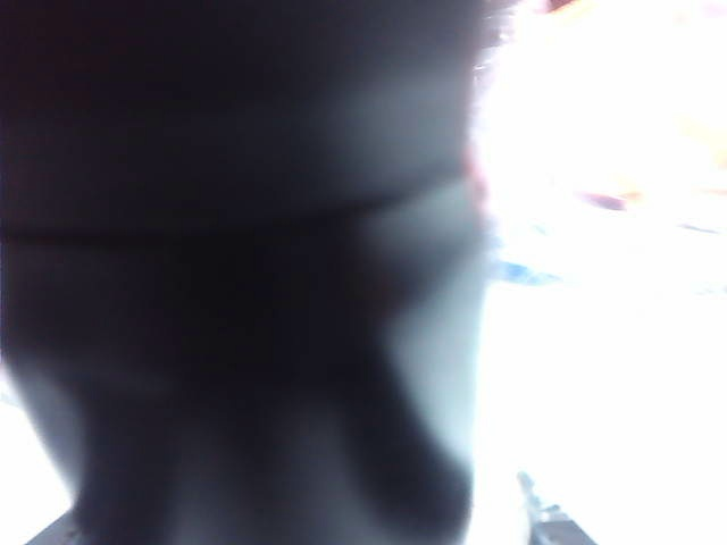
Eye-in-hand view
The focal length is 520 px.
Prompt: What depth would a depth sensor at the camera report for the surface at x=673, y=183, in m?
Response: 0.27 meters

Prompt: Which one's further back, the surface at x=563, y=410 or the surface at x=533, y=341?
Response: The surface at x=533, y=341

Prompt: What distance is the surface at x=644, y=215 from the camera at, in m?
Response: 0.28 meters

